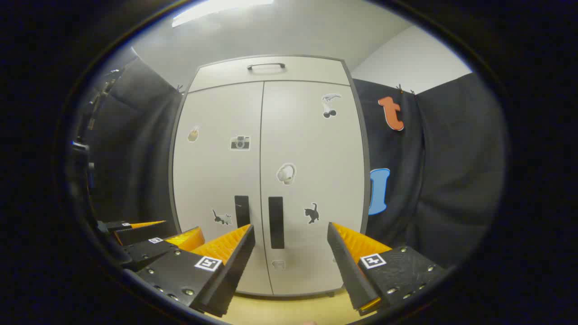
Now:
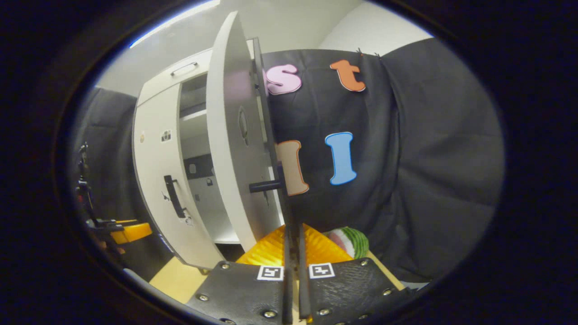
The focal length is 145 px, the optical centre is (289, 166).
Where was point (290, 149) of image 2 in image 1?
hidden
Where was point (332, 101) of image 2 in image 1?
[377, 138]
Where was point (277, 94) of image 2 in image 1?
hidden
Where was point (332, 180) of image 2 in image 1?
[369, 210]
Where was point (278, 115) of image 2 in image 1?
hidden
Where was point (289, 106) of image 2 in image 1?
hidden
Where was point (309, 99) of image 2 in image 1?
hidden
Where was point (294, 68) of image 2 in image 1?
hidden
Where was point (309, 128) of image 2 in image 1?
hidden
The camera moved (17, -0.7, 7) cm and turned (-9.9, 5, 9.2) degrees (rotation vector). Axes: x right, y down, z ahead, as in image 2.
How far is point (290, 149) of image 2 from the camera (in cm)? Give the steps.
Match in image 1: hidden, so can't triangulate
Depth ~ 59.1 cm
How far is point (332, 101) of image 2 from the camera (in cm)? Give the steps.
Match in image 1: (377, 138)
Lens distortion: too large to triangulate
Depth ~ 55.1 cm
